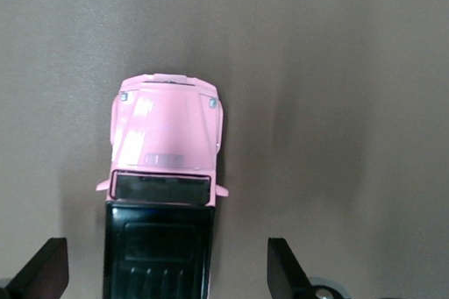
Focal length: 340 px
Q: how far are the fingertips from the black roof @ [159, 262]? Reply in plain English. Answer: The gap is 2.7cm.
